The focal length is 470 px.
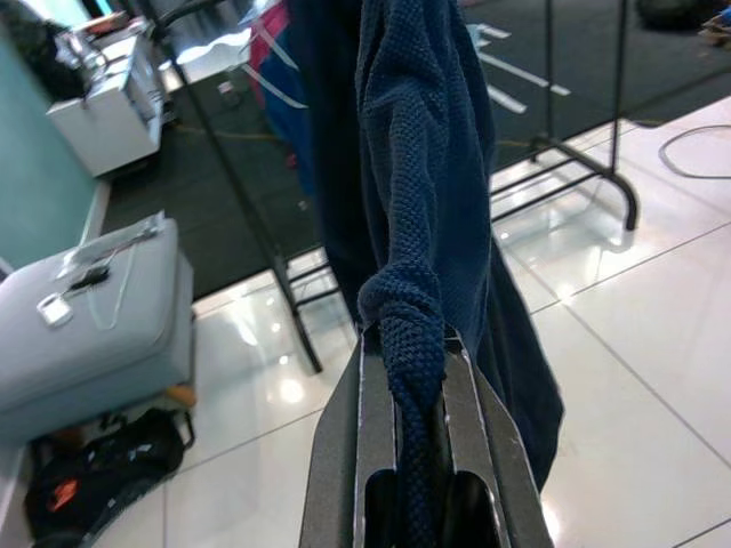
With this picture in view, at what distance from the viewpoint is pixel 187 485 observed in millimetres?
1063

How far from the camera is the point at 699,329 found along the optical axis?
41.20 inches

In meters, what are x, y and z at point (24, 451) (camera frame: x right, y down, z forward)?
(-0.847, 0.442, 1.120)

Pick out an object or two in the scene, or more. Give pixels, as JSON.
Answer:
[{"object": "black clothes rack", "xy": [571, 150]}]

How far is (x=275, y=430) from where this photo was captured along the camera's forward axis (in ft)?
3.671

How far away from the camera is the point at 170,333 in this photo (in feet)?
3.478

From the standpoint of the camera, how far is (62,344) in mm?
995

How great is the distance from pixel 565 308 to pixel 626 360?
21.0 centimetres

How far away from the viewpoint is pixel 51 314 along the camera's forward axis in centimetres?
105.9

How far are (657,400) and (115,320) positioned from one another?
1.183m

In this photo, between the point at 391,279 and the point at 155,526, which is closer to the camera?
the point at 391,279

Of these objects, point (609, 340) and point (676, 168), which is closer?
point (609, 340)

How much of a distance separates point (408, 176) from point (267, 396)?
46.53 inches

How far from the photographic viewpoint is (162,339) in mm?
1012

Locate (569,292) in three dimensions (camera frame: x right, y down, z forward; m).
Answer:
(0.545, 0.057, 1.249)

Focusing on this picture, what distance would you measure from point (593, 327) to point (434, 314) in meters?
1.207

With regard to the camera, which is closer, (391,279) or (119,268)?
(391,279)

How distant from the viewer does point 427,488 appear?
0.069m
